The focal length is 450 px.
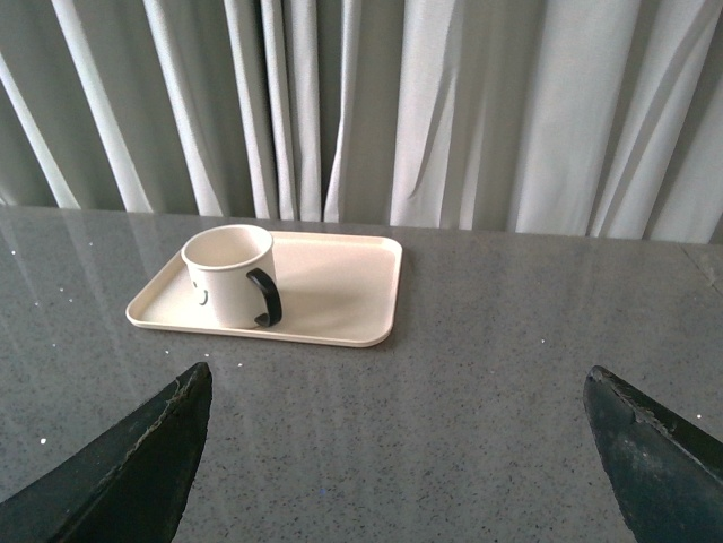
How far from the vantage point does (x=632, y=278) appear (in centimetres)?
57.4

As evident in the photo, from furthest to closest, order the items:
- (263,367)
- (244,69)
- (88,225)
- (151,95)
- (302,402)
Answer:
(88,225) > (151,95) > (244,69) > (263,367) > (302,402)

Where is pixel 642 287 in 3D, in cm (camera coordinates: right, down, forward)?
(34.9, 1.4, 55.6)

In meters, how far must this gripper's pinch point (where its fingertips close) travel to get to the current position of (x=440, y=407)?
0.32

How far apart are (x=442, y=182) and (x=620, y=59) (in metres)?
0.25

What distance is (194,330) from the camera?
491mm

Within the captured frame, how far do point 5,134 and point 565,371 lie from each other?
918 millimetres

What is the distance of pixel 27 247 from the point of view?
677 millimetres

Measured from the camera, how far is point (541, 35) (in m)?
0.53

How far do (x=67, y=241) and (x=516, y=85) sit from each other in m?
0.70

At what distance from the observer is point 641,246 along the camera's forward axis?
2.118 ft

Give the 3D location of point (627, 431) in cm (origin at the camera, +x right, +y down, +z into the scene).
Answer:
(5.1, 3.0, 8.5)

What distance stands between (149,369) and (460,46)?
1.621 feet

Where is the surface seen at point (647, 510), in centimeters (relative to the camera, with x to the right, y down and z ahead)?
(5.2, 4.2, 8.1)

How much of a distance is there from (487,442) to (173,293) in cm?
40.6

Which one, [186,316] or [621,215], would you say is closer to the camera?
[186,316]

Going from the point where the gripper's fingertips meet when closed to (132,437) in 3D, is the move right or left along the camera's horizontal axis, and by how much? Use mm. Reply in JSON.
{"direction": "left", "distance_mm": 45}

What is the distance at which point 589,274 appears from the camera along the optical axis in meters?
0.58

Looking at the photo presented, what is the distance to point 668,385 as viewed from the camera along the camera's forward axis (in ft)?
1.37

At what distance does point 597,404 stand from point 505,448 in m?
0.30

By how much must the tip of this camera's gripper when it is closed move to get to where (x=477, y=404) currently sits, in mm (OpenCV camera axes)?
(96, 93, 304)

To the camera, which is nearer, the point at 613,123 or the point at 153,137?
the point at 613,123

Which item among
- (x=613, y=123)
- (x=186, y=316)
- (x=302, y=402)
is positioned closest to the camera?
(x=302, y=402)

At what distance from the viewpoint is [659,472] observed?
0.255 ft

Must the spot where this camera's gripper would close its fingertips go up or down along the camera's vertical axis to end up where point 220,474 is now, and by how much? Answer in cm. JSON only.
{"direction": "down", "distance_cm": 13.2}

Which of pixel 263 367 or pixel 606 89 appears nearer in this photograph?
pixel 263 367

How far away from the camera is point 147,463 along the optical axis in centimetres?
7.3
